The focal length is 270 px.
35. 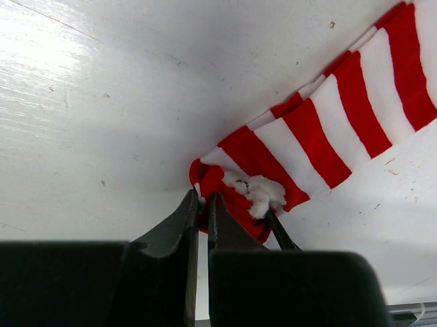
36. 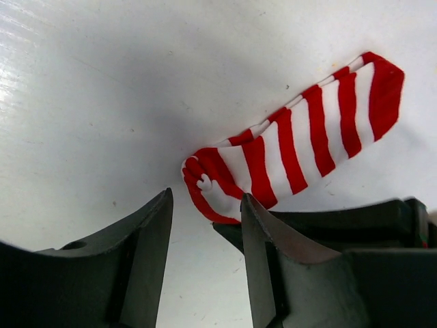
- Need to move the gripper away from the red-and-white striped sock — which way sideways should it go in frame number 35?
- Left.
